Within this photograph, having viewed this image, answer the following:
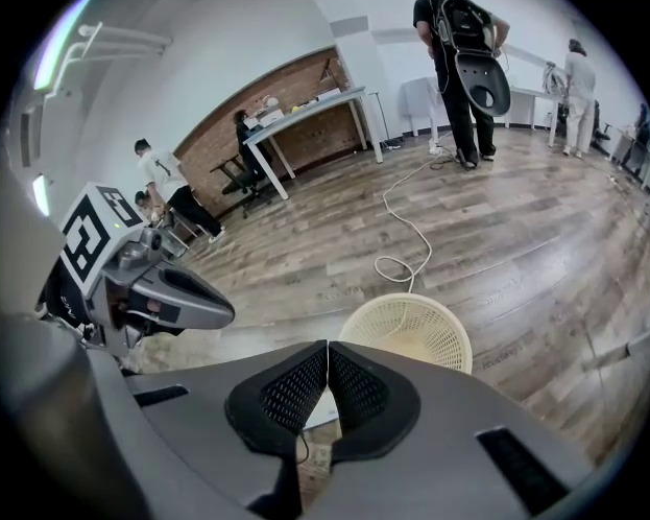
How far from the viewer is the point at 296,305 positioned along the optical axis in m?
0.739

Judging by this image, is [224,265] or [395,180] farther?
[224,265]

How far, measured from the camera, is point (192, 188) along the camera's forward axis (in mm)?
2004

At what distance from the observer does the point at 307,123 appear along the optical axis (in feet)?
5.217

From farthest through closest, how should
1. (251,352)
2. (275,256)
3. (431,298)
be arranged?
(275,256) → (251,352) → (431,298)

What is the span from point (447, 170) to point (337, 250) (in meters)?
1.087

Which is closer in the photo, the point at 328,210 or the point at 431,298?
the point at 431,298

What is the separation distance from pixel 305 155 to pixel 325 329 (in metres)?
2.133

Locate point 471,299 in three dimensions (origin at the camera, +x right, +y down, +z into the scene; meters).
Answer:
(0.527, 0.140, 0.431)

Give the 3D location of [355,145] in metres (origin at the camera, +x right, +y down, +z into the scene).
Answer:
(0.390, -1.525, 1.813)

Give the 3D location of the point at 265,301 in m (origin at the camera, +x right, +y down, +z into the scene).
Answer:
(-0.335, 0.230, 0.840)

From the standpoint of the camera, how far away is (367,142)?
1765 millimetres

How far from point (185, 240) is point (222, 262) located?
2271mm

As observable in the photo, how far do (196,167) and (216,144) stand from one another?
50.7cm

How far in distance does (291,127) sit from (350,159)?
83.7 cm

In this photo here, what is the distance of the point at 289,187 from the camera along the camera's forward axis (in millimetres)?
1888

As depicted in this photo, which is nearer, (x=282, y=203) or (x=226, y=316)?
(x=226, y=316)

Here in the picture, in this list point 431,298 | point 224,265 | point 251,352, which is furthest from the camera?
point 224,265

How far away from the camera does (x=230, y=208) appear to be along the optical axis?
2.367 meters

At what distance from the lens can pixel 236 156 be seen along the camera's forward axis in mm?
1691

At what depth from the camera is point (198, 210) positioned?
1573mm

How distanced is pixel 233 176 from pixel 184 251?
2.117 metres

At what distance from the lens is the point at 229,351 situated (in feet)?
2.372
